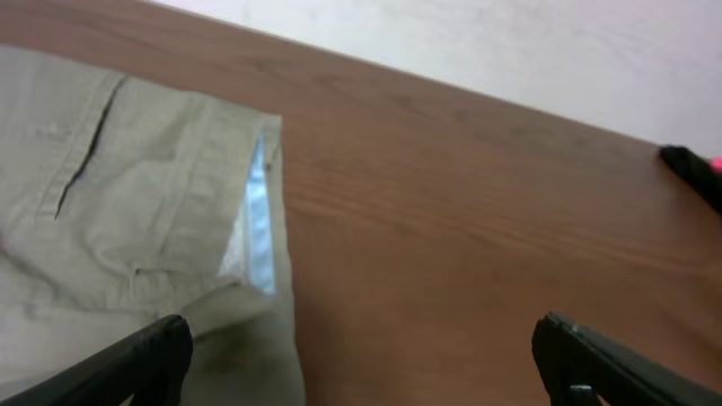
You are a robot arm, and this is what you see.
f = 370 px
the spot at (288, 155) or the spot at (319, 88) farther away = the spot at (319, 88)
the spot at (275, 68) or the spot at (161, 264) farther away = the spot at (275, 68)
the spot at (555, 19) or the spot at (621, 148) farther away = the spot at (621, 148)
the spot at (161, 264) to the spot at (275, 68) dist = 0.33 m
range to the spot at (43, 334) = 0.16 m
